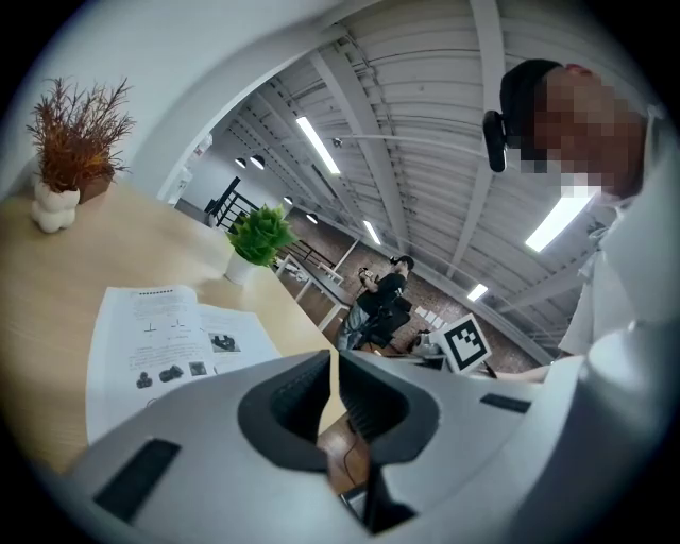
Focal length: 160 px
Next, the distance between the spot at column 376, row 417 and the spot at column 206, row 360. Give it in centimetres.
22.9 cm
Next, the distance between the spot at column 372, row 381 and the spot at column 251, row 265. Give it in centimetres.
51.6 cm
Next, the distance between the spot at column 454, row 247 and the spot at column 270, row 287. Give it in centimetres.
367.3 cm
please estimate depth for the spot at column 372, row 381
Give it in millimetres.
72 mm
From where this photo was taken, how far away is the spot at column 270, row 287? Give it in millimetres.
677 mm
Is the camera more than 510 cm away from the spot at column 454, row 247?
no
